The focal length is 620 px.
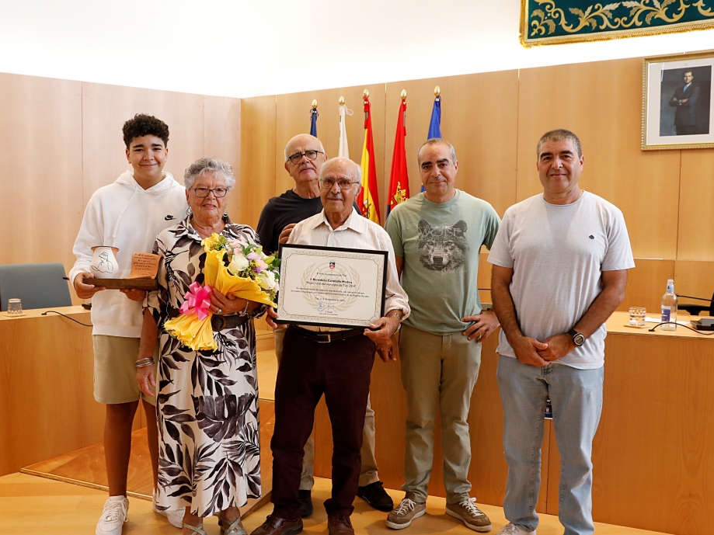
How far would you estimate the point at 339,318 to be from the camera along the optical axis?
2262 mm

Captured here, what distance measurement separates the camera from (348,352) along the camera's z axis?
2.34 m

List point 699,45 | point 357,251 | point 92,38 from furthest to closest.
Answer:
1. point 92,38
2. point 699,45
3. point 357,251

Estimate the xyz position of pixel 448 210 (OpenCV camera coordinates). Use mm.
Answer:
(377, -238, 2580)

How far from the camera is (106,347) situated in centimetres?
246

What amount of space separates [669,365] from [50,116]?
565 cm

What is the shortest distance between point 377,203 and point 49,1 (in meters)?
3.80

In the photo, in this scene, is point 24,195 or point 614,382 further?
point 24,195

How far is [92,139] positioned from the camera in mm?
6076

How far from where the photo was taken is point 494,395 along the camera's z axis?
284 centimetres

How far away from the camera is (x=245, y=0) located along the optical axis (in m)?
6.84

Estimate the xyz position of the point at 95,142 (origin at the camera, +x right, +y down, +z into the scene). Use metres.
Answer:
(-2.66, -1.27, 6.10)

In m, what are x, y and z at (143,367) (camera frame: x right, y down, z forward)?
(-0.81, 0.38, 2.28)

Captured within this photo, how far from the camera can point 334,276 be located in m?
2.28

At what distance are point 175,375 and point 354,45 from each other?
515cm

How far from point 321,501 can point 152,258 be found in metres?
1.42

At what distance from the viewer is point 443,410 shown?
8.72ft

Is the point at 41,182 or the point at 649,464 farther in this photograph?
the point at 41,182

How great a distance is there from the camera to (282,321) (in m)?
2.26

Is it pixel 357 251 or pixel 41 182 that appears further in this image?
pixel 41 182

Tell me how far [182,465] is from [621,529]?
72.3 inches

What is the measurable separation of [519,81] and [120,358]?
451 cm

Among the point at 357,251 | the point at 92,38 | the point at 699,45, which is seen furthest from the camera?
the point at 92,38
